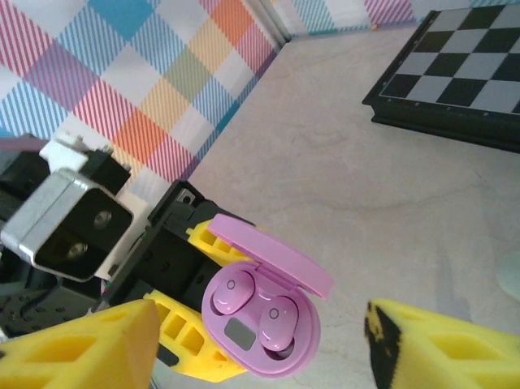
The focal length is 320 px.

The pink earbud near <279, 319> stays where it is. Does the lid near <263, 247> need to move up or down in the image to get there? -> down
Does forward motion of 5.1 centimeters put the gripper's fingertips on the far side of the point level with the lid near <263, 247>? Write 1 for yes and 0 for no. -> 1
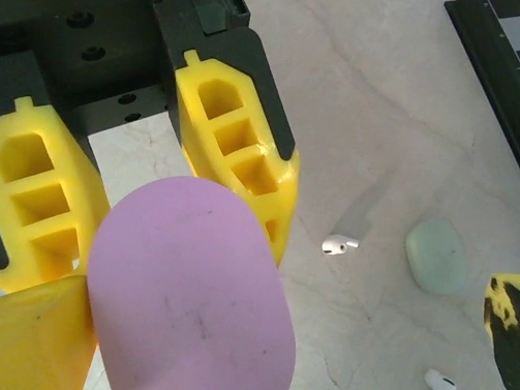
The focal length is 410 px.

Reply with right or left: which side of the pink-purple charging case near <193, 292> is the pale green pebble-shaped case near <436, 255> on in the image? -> right
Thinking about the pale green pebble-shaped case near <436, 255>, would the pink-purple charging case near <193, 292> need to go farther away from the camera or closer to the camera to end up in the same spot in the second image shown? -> farther
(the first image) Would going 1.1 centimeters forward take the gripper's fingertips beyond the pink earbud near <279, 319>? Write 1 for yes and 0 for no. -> 0
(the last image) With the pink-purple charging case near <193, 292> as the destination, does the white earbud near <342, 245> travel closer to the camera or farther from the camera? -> closer
